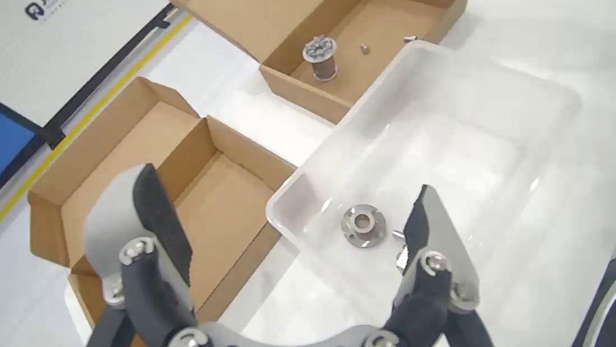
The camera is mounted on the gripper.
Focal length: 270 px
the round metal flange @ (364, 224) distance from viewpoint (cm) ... 34
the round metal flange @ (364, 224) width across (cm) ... 5
